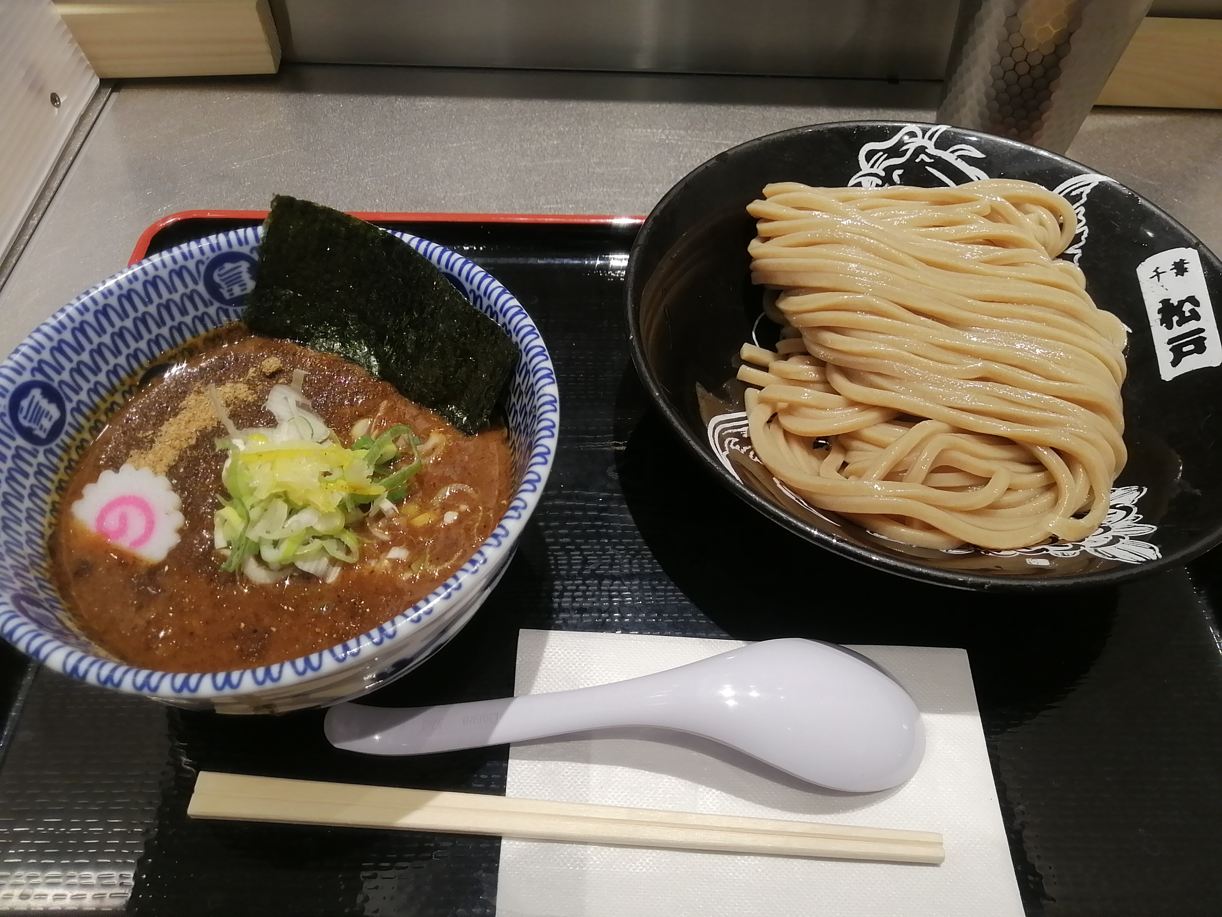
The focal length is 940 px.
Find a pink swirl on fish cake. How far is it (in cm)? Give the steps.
Pixel: (132, 511)
Endpoints: (83, 489), (177, 532)
Span in the image = √((177 − 83)² + (532 − 489)²) = 103 px
Actual span ≈ 3.1 cm
Distance = focal length × actual span ÷ span in the image = 940 × 3.1 ÷ 103 = 28.3 cm
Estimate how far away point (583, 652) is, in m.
0.30
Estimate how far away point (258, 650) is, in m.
0.26
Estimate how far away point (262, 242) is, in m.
0.30
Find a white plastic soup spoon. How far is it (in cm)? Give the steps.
Pixel: (697, 698)
Endpoints: (330, 718), (917, 713)
Span in the image = √((917 − 330)² + (718 − 713)²) = 587 px
Actual span ≈ 17.0 cm
Distance = focal length × actual span ÷ span in the image = 940 × 17.0 ÷ 587 = 27.2 cm
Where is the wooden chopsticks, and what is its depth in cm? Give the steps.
Pixel: (541, 820)
Endpoints: (193, 796), (945, 857)
Span in the image = √((945 − 193)² + (857 − 796)²) = 754 px
Actual span ≈ 20.9 cm
Distance = focal length × actual span ÷ span in the image = 940 × 20.9 ÷ 754 = 26.1 cm
